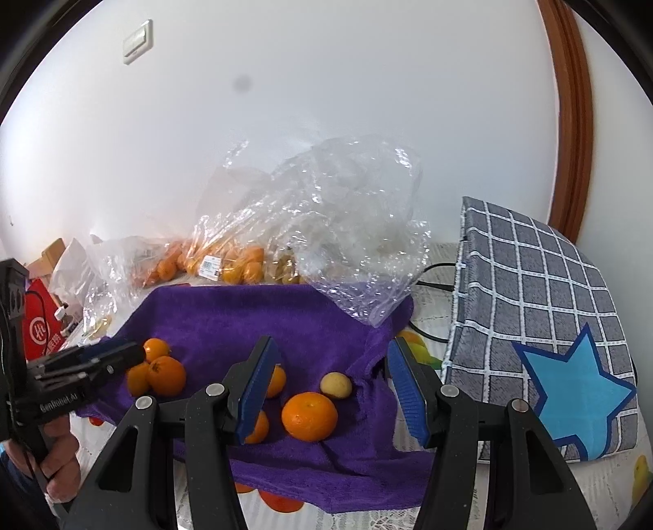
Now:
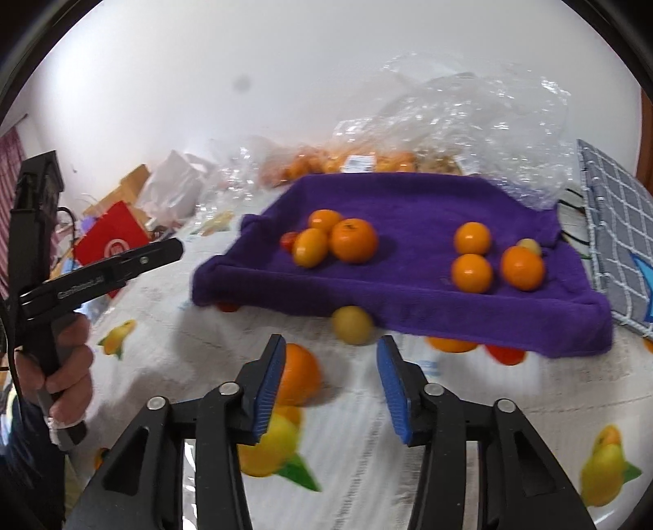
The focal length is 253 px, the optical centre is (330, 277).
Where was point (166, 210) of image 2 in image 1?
[74, 295]
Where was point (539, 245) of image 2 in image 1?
[349, 380]
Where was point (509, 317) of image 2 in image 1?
[261, 480]
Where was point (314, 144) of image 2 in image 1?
[183, 237]
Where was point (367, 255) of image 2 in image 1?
[175, 392]
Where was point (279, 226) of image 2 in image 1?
hidden
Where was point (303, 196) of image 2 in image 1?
[154, 311]
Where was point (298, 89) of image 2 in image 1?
[169, 180]
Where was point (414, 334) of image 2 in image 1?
hidden
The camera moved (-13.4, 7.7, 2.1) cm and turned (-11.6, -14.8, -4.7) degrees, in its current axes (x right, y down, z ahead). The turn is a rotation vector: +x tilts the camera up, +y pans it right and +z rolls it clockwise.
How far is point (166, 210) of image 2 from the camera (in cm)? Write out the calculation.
Same point in image 1: (74, 295)
Lens distortion: too large to triangulate
Estimated depth ~ 54.9 cm
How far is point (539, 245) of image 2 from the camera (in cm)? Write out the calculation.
Same point in image 1: (349, 380)
Lens distortion: too large to triangulate
Estimated depth ~ 17.8 cm
